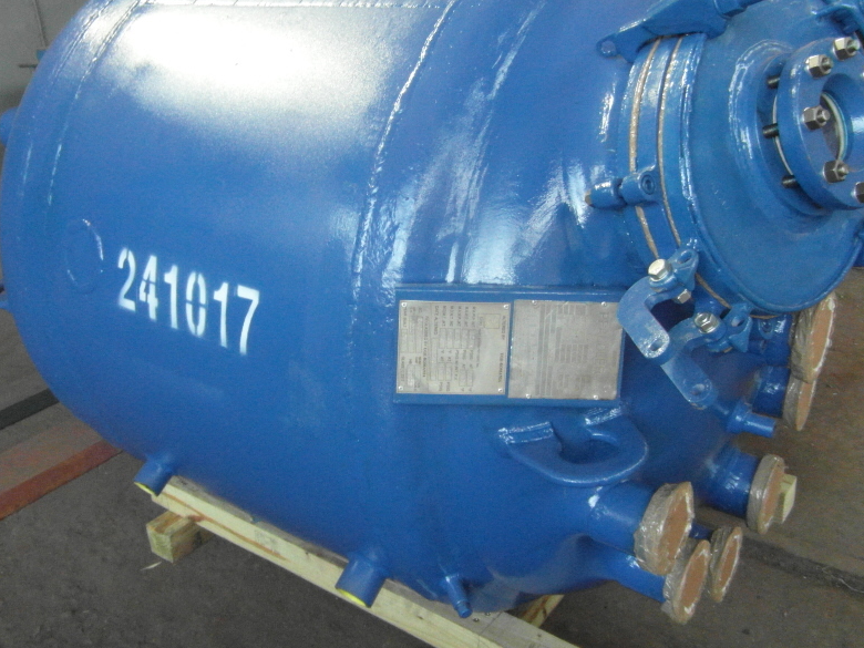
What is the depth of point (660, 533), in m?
1.344
